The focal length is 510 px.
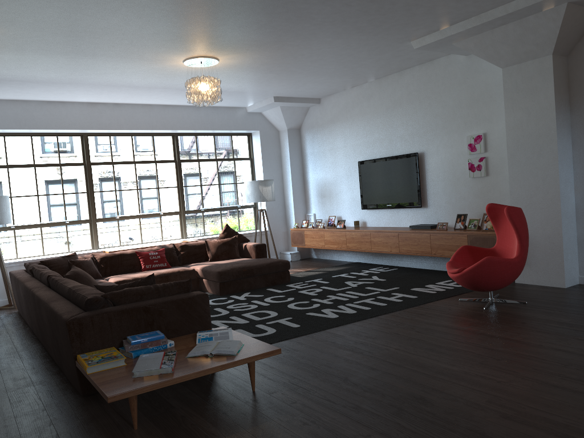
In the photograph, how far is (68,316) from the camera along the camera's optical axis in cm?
348

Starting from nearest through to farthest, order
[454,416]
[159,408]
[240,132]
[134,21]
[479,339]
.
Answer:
[454,416] → [159,408] → [479,339] → [134,21] → [240,132]

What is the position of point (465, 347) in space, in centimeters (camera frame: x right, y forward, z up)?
(131, 384, -98)

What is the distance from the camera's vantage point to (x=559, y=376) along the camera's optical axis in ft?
10.3

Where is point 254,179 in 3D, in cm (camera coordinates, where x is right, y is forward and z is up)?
(-75, 1006, 78)

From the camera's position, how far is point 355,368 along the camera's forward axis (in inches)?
141

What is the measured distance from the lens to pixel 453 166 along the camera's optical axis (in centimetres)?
700

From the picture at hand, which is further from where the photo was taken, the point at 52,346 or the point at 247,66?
the point at 247,66

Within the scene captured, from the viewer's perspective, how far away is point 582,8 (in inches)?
200

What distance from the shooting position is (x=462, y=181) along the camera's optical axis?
272 inches

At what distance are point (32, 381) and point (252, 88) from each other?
542 centimetres

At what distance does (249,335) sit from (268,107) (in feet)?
18.2

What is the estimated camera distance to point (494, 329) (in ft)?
13.9

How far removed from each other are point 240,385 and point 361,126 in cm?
588

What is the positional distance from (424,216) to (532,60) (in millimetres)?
2650

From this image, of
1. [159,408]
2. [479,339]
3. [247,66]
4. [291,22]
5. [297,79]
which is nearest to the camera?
[159,408]

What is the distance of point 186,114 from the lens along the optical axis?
352 inches

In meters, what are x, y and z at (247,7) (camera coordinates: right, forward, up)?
(-0.41, 4.58, 1.92)

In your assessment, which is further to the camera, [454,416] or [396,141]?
[396,141]

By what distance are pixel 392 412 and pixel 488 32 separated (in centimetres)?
452

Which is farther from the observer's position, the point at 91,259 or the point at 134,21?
the point at 91,259

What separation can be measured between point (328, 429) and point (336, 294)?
3.51 m

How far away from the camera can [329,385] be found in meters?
3.31
